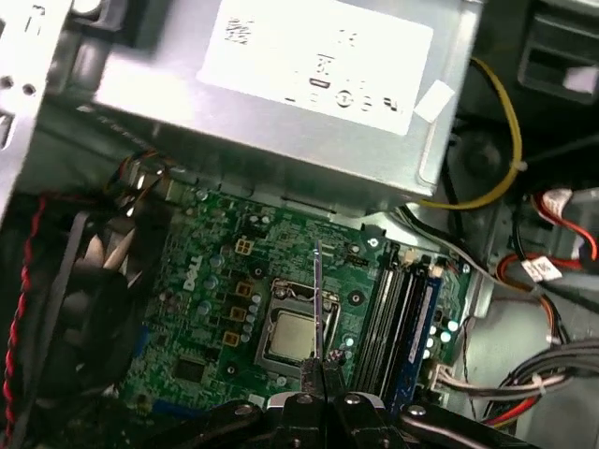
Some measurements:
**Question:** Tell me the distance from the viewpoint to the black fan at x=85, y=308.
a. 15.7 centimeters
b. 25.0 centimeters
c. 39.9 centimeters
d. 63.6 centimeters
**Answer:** a. 15.7 centimeters

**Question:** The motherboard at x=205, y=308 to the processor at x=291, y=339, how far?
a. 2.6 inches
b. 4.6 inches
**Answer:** a. 2.6 inches

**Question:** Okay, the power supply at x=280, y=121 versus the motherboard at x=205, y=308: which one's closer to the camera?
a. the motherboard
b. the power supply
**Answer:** b. the power supply

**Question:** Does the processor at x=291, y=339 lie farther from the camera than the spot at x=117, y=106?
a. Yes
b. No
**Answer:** a. Yes

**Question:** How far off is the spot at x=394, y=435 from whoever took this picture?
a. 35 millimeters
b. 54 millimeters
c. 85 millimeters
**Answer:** c. 85 millimeters

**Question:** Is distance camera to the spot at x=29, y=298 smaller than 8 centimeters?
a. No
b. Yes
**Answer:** a. No

